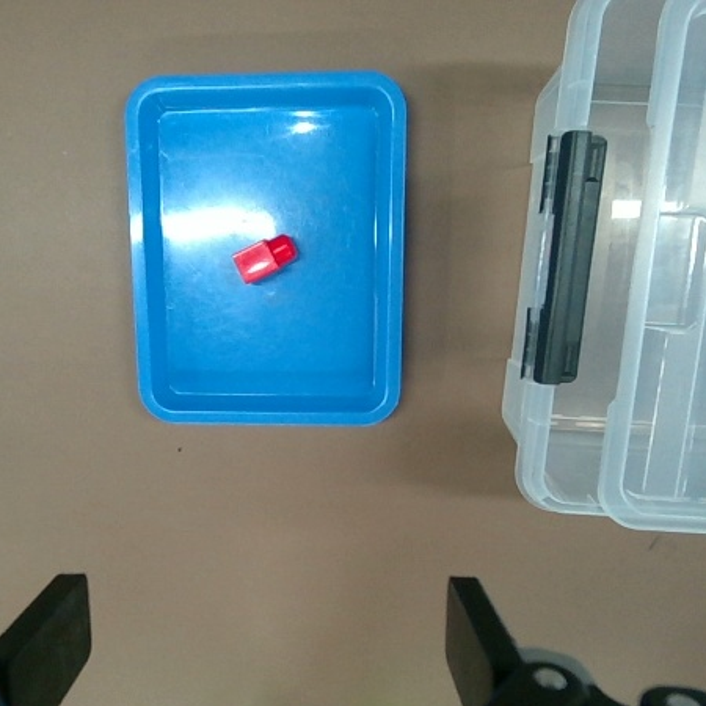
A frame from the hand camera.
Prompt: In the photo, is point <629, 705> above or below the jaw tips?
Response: Point <629, 705> appears below the jaw tips in the photo.

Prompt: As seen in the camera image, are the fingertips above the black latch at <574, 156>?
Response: No.

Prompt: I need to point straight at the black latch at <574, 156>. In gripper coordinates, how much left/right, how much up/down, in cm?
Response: Move the gripper 19.6cm right and 19.7cm up.

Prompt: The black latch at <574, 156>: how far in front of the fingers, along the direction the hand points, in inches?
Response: 10.8in from the fingertips.

